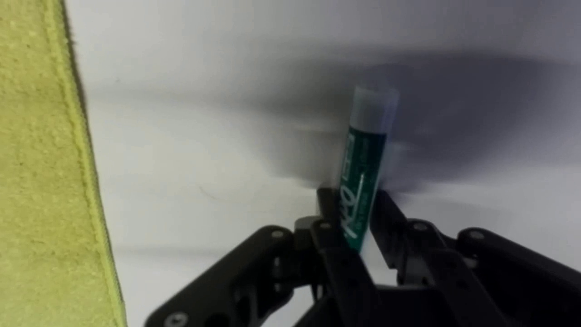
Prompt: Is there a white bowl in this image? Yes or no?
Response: no

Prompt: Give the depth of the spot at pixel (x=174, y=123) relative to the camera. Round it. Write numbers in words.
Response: sixteen centimetres

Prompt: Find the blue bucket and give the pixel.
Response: not visible

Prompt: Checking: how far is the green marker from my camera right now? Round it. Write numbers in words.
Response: fifteen centimetres

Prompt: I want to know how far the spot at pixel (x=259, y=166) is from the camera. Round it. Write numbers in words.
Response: seventeen centimetres

